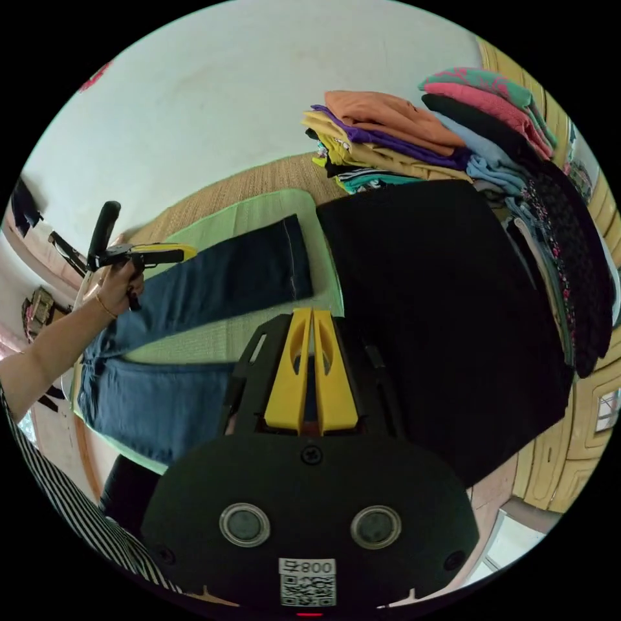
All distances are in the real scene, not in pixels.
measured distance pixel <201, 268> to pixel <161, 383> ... 12.1 in
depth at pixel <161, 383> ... 12.5 in
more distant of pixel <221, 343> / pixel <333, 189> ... Pixel <333, 189>
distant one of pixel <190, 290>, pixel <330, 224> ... Pixel <190, 290>
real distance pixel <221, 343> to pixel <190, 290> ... 7.5 in
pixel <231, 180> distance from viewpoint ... 23.8 in
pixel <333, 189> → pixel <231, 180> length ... 18.9 in
